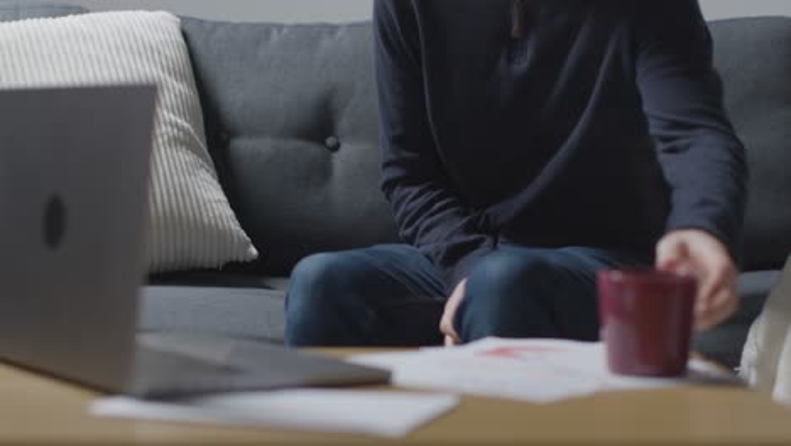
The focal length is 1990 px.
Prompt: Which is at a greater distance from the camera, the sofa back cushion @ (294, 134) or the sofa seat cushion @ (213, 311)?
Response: The sofa back cushion.

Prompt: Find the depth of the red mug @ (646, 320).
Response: Approximately 6.4 feet.

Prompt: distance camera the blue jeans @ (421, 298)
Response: Approximately 8.8 feet.

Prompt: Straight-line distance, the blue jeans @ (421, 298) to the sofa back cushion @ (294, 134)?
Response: Approximately 2.7 feet.

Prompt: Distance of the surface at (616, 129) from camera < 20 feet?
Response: Yes.

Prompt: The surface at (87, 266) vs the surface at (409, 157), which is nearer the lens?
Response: The surface at (87, 266).

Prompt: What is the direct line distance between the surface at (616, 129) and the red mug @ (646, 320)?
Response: Approximately 2.7 feet.

